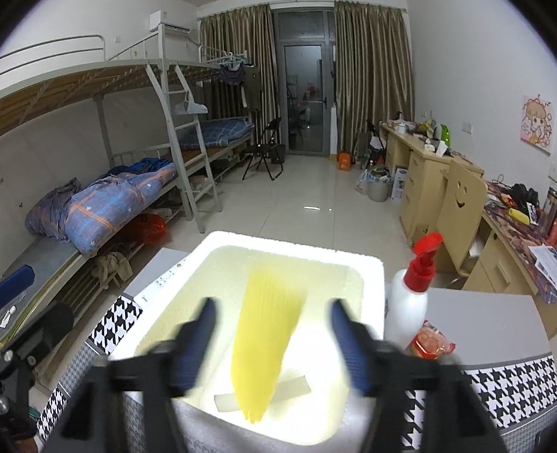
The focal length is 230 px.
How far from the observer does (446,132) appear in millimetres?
1667

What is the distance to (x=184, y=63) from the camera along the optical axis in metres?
1.52

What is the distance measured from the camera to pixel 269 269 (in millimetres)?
210

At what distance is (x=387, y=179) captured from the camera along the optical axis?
2.09 meters

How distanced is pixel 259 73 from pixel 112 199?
295.5 cm

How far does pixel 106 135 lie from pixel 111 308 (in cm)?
233.4

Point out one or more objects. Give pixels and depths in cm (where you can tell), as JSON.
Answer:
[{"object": "white foam box", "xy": [295, 252], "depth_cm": 20.0}, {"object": "red packet", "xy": [430, 341], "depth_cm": 23.4}, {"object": "small white foam strip", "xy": [295, 387], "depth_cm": 20.3}, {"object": "yellow foam net sleeve", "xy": [266, 339]}]

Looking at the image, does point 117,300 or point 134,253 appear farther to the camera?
point 134,253

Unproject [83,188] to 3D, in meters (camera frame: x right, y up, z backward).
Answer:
(-1.872, 0.415, -1.578)

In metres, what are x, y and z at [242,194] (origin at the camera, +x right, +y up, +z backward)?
(-0.391, 0.347, -2.438)

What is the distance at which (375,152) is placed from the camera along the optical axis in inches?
101.85

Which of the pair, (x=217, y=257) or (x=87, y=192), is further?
(x=87, y=192)

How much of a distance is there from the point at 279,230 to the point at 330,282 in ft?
5.38

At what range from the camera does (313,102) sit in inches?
125.53

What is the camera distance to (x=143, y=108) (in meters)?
2.16

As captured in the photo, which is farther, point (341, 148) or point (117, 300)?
point (341, 148)

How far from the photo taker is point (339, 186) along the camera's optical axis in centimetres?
255.0

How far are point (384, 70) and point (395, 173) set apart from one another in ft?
5.95
